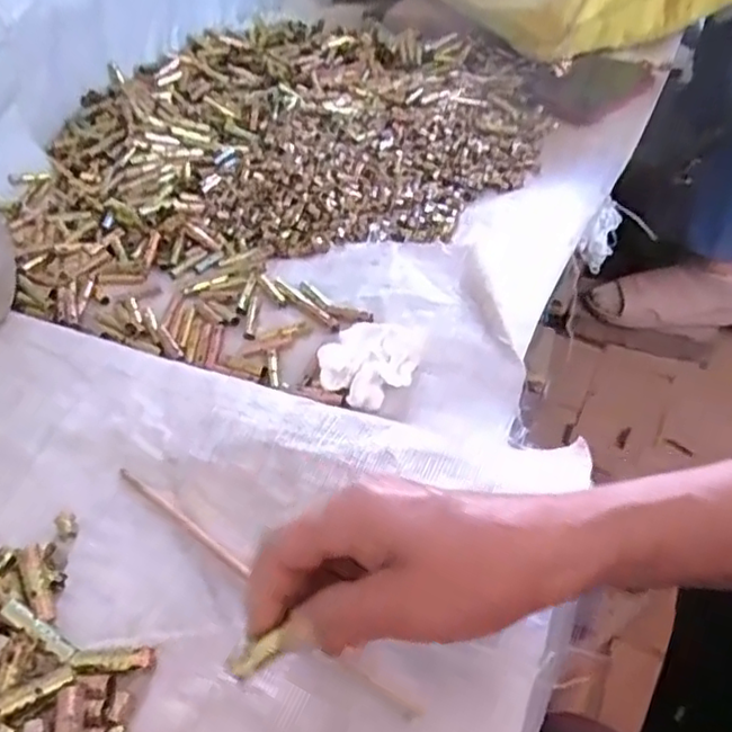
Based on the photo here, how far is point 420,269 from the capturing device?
54.3 centimetres

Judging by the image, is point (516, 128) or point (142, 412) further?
point (516, 128)

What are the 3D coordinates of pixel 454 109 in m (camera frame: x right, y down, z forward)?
(0.095, -0.276, 0.756)

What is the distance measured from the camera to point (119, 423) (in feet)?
1.487

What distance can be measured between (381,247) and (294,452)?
228 mm

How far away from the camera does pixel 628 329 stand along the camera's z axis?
1195 mm

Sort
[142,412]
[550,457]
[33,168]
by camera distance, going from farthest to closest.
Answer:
[33,168] > [142,412] > [550,457]

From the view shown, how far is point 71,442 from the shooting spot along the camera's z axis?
446 mm

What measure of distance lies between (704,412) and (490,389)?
969 millimetres

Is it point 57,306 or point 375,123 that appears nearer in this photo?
point 57,306

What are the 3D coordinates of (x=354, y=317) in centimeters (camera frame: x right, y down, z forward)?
(-0.9, -3.6, 51.6)

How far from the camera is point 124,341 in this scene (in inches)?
21.43

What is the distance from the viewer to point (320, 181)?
63.1cm

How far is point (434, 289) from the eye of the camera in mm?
528

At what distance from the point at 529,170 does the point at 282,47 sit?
15.38 inches

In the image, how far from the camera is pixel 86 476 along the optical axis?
42.3 cm

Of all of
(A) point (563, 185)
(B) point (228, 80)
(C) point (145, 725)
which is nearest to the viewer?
(C) point (145, 725)

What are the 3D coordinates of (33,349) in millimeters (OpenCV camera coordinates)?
(-253, -12, 534)

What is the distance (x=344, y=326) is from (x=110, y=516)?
209 millimetres

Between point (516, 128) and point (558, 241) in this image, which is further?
point (516, 128)

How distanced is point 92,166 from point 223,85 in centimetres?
21.6

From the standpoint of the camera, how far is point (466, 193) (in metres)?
0.658

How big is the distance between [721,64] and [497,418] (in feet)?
3.191
